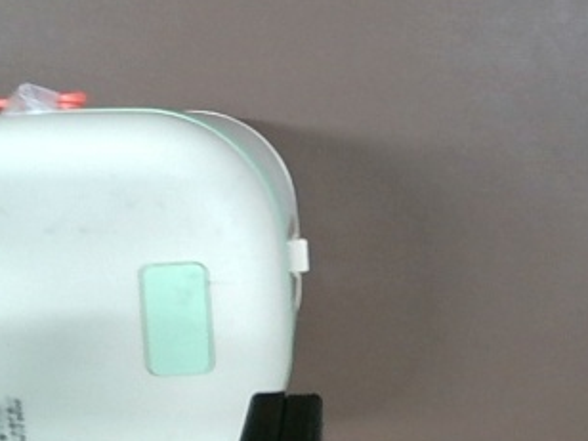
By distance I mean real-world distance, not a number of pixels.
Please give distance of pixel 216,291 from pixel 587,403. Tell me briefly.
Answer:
My estimate is 11.6 inches.
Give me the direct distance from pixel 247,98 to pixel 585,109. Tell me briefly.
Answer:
Estimated: 8.2 inches.
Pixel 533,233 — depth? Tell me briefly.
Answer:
The depth is 17.9 inches.
